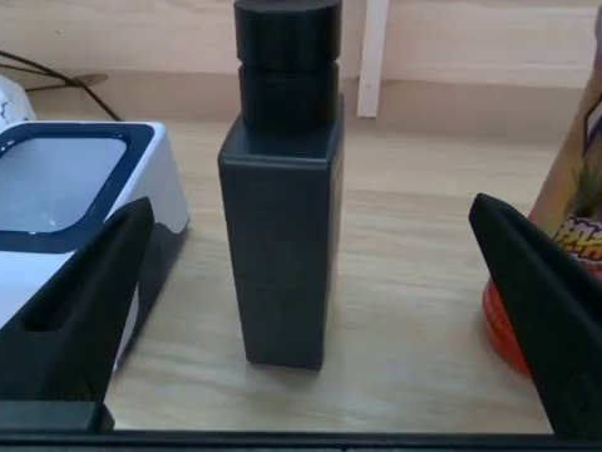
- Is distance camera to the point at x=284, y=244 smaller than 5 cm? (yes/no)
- no
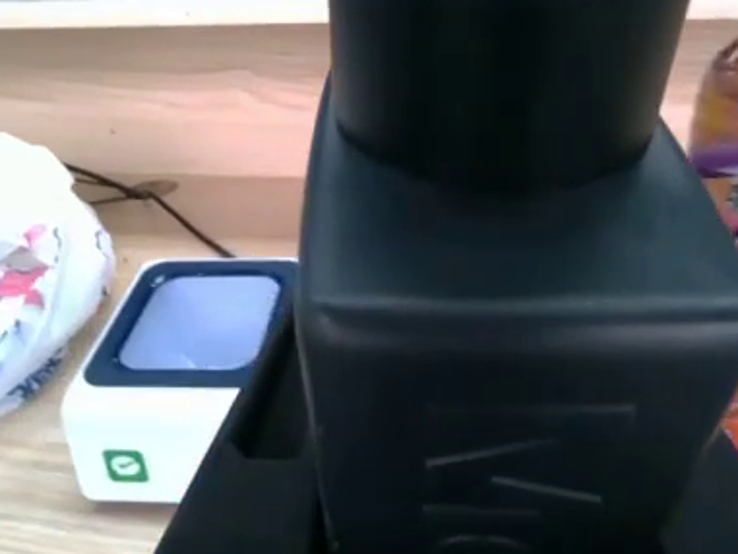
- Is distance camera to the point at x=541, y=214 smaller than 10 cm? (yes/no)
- yes
